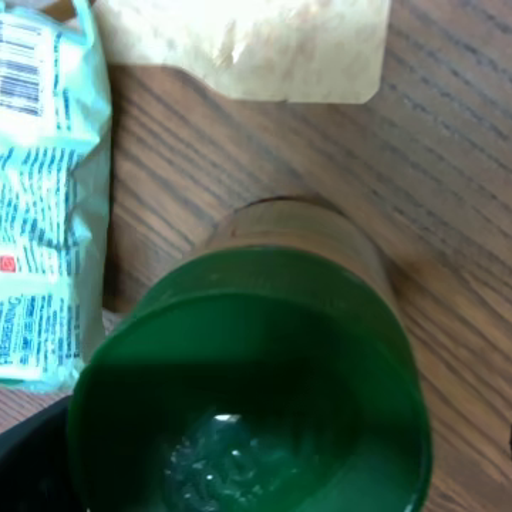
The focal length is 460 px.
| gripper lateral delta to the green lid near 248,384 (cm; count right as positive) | -1.0 |
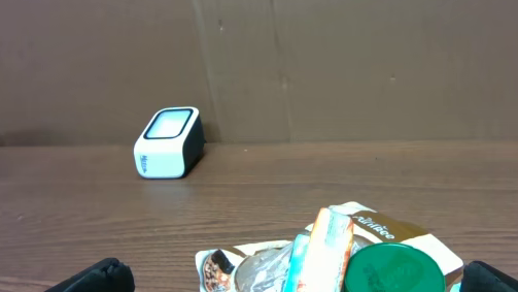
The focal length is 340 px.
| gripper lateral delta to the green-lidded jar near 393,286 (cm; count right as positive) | +5.8 |
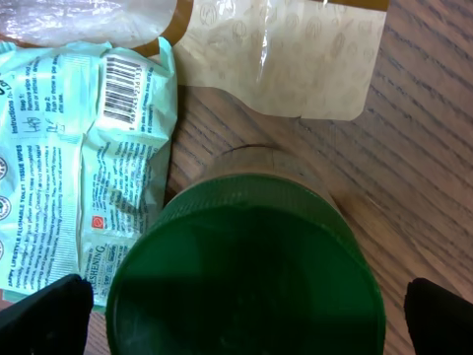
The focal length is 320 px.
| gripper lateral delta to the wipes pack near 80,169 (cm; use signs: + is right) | -7.1 |
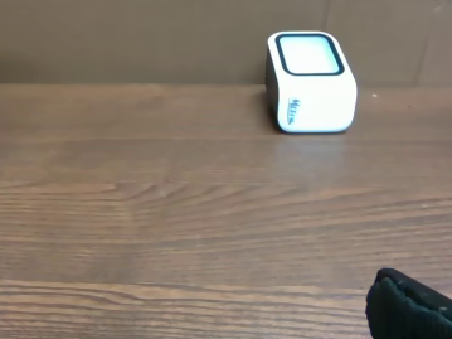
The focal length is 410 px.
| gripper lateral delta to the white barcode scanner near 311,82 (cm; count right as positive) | +15.6 |
